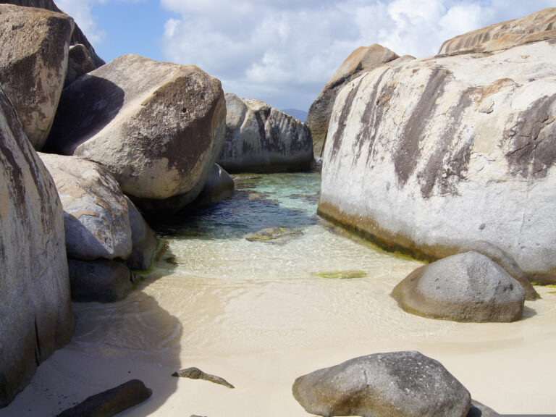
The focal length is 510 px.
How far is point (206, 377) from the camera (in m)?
3.07
